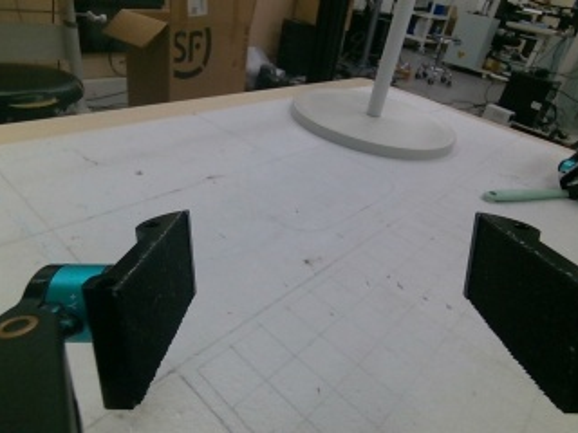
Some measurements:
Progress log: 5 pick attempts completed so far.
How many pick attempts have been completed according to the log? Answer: The log says 5 pick attempts have been completed.
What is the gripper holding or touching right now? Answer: Nothing
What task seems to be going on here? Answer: No clear task is under way; the open gripper is just positioned over a mostly empty white tabletop.
From this vantage point, how far off is the spot at pixel x=250, y=406? Answer: 16.0 centimeters
How far does the camera sit from the spot at pixel x=208, y=190? Answer: 30.3 centimeters
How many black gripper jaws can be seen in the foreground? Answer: Two
